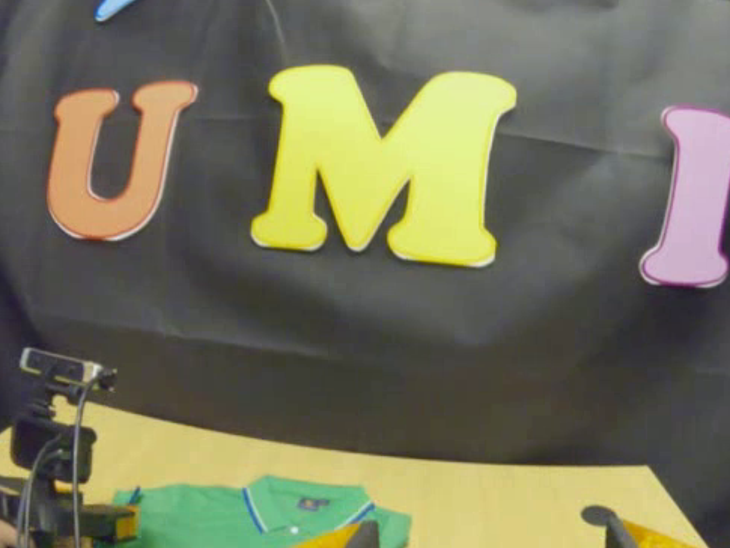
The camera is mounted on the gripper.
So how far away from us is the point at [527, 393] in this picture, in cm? I'd estimate 67.4 cm.
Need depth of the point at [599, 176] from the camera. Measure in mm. About 604 mm from the camera.
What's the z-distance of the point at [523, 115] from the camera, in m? I'd say 0.624 m.
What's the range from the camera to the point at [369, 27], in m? About 0.660 m from the camera.
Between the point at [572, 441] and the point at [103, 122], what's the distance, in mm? Roughly 1026 mm in a straight line.
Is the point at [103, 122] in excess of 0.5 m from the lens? Yes
